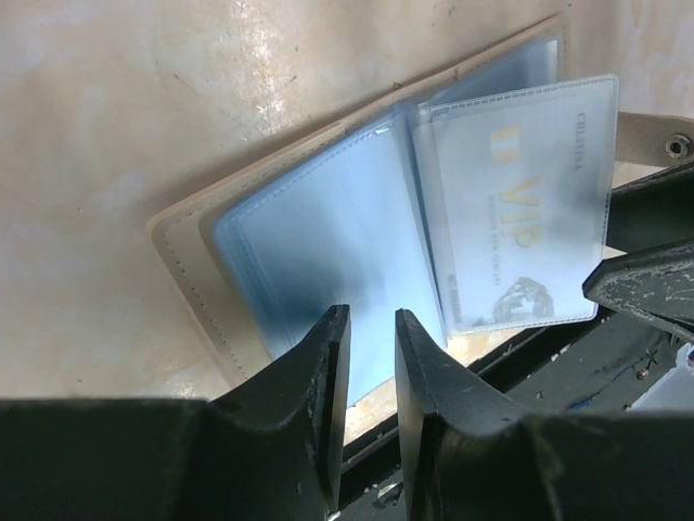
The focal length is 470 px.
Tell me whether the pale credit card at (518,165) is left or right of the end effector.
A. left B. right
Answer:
B
